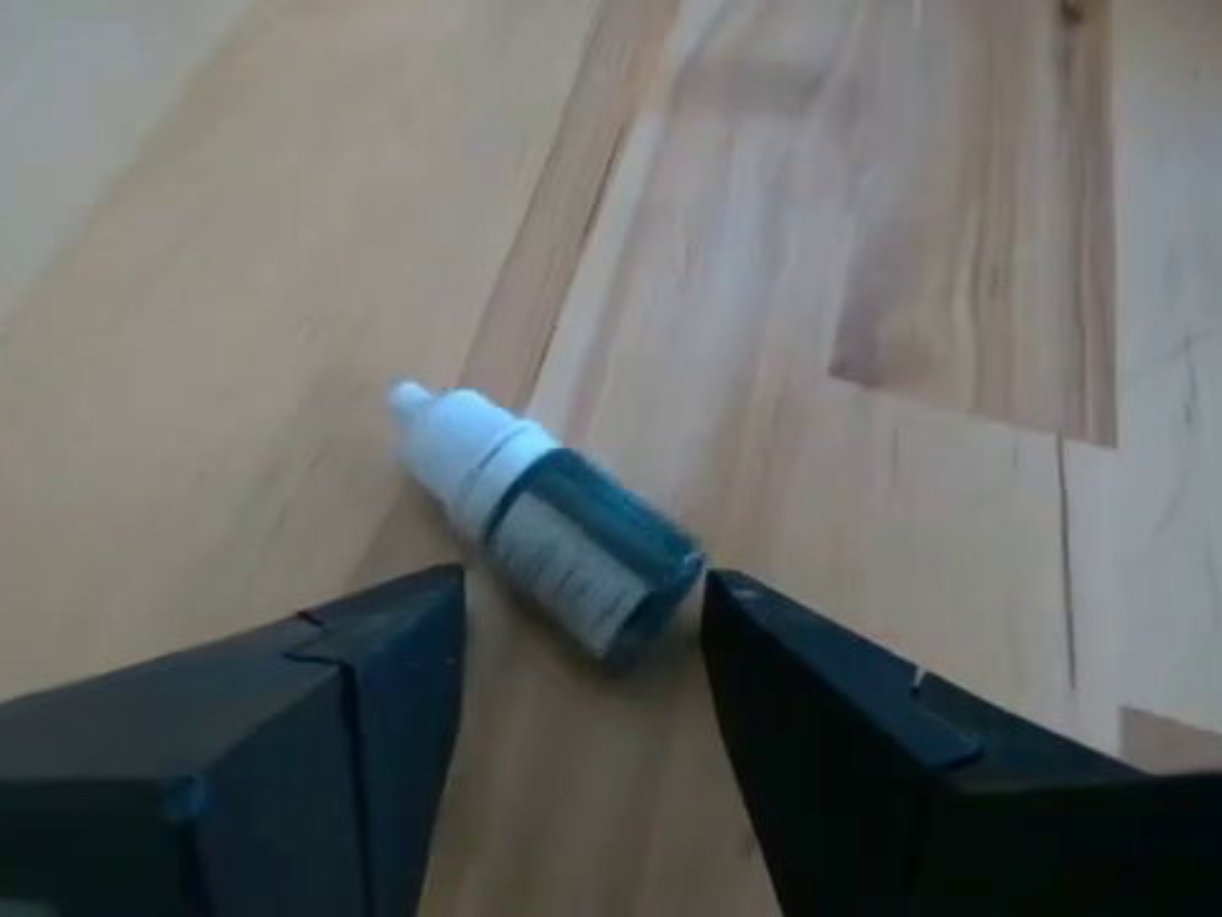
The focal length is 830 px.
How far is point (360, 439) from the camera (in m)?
0.122
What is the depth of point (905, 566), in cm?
11.2
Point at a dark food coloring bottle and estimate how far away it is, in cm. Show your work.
Position in the image: (553, 531)
Edge pixels: (487, 561), (576, 452)
Apparent span = sqrt((576 - 487)**2 + (561 - 452)**2) = 141 px
Actual span ~ 1.8 cm
Distance = focal length * actual span / apparent span = 830 * 1.8 / 141 = 10.6 cm
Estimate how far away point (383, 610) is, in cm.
8.9
